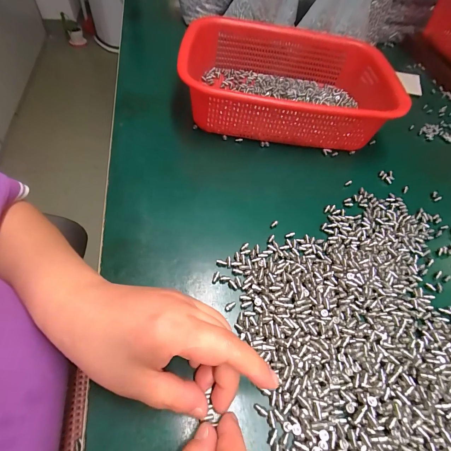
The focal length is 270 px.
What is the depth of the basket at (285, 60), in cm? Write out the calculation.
Opposite edges: (177, 70), (411, 102)
Actual span ≈ 34.0 cm
Apparent span = √((411 − 177)² + (102 − 70)²) = 236 px
Depth = focal length × actual span ÷ apparent span = 270 × 34.0 ÷ 236 = 38.9 cm
